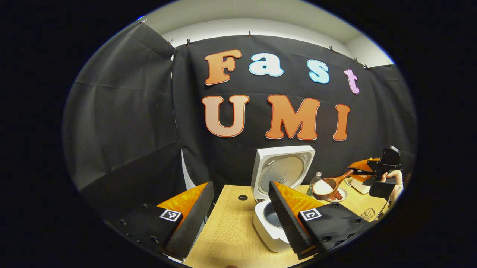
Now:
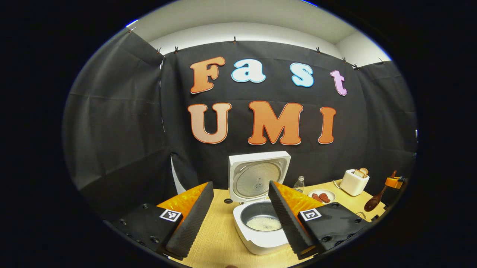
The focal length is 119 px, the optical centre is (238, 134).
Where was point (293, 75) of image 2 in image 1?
[310, 71]
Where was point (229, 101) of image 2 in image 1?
[247, 94]
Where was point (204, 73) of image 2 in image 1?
[220, 65]
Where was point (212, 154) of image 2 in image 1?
[226, 148]
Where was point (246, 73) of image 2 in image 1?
[264, 66]
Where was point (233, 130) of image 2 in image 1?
[250, 124]
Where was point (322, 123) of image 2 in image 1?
[337, 120]
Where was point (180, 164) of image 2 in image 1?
[191, 159]
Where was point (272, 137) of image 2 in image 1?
[290, 131]
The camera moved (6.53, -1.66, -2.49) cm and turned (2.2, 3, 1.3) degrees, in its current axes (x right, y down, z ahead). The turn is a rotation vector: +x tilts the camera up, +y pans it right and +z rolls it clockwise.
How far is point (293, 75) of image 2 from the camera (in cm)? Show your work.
In image 1: (310, 71)
Lens distortion: too large to triangulate
Depth ≈ 64.9 cm
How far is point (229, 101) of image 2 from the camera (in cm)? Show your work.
In image 1: (247, 94)
Lens distortion: too large to triangulate
Depth ≈ 71.0 cm
